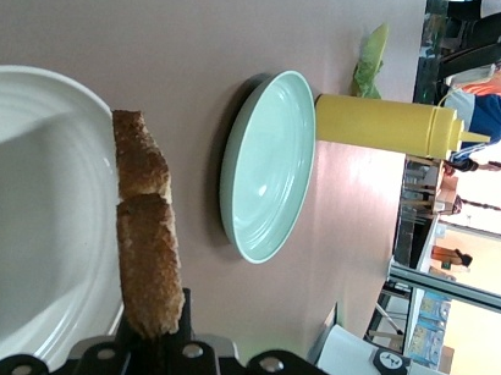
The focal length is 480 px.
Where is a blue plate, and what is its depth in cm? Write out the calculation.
Location: (269, 150)
Edges: (248, 260), (286, 71)
Size in the image = √((286 − 248)² + (260 − 71)²) = 193 px
Real size ≈ 19.8 cm
Depth = focal length × real size / size in the image = 480 × 19.8 / 193 = 49.2 cm
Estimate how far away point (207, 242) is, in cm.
44.9
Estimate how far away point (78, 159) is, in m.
0.282
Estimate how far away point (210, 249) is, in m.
0.458
